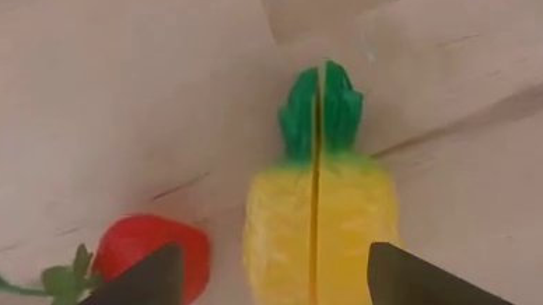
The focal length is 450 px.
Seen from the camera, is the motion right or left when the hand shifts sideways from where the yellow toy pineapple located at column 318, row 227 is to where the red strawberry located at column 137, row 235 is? left
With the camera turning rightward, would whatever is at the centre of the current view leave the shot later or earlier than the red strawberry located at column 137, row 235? later
